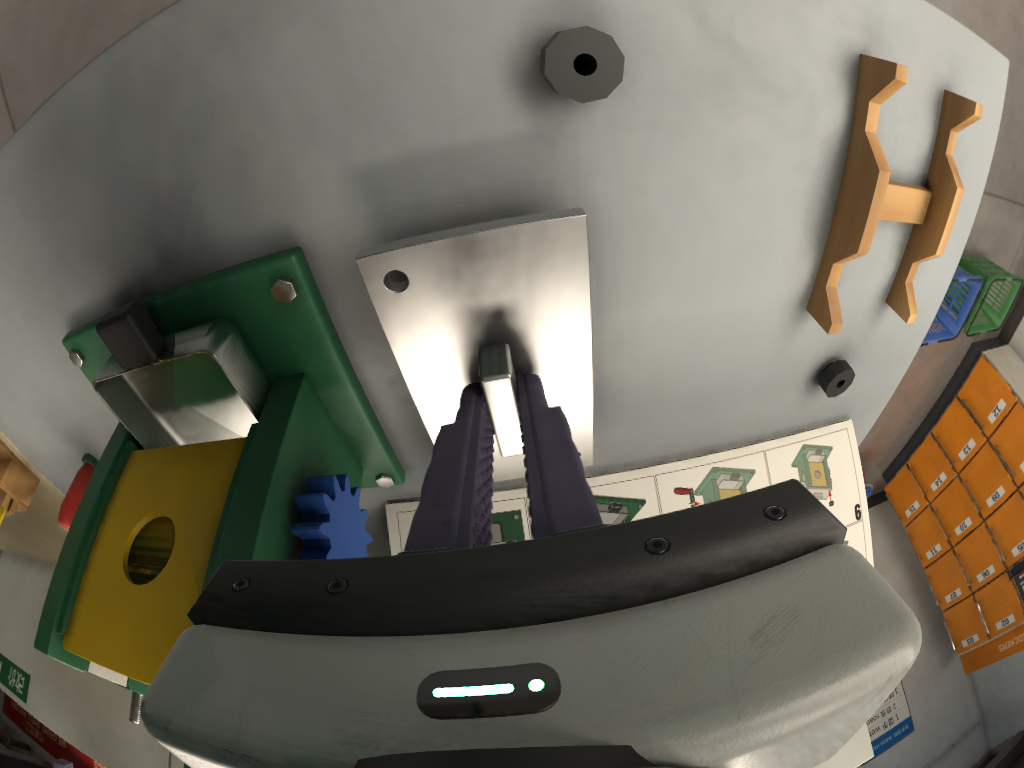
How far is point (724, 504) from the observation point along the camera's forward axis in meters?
0.074

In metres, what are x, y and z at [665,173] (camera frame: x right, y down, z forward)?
(0.068, -0.093, 0.166)

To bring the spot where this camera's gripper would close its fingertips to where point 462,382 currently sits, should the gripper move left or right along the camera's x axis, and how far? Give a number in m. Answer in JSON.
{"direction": "left", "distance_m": 0.020}

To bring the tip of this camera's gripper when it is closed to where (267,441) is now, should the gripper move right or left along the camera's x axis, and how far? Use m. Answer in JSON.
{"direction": "left", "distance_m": 0.110}

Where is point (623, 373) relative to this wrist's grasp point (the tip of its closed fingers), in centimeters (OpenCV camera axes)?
(7.0, -1.5, 4.2)

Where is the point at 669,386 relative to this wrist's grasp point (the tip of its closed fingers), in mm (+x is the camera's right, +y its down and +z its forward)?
(104, -7, 54)

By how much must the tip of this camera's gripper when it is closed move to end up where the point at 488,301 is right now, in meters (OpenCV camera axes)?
(-0.006, -0.042, -0.034)

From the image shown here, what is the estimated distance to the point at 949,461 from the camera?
1665mm

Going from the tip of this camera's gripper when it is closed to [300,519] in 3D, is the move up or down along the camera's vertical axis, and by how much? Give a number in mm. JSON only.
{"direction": "down", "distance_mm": 55}

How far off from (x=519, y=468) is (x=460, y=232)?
153 mm

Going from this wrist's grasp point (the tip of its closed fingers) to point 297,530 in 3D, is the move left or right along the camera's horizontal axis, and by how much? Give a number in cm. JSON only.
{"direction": "left", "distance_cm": 8.8}

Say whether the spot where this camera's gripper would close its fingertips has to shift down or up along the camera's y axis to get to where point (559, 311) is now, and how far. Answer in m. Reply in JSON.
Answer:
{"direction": "up", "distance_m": 0.039}

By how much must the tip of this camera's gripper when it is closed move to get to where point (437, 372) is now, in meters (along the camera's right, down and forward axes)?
(-0.031, -0.014, -0.009)

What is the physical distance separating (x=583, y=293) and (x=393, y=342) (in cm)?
8.5

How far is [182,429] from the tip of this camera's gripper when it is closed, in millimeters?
219

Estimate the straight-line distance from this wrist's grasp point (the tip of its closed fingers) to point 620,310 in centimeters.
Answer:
7.7

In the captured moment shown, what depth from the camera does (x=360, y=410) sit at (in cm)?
23.4

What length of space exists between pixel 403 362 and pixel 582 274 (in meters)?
0.089

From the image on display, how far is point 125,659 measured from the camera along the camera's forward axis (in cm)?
10.2

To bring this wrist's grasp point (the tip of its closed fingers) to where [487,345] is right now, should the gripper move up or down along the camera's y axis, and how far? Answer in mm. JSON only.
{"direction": "up", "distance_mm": 26}
